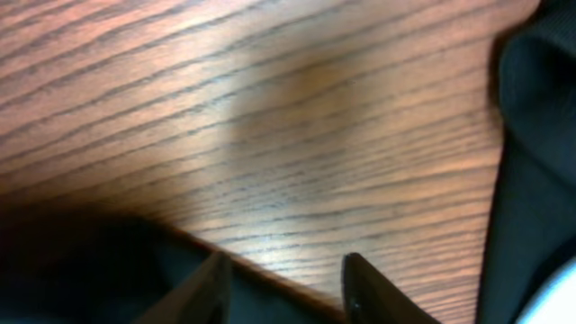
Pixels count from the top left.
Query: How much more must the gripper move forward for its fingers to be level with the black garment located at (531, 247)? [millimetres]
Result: 41 mm
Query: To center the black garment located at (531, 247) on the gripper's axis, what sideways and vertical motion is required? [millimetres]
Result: right by 122 mm, down by 27 mm
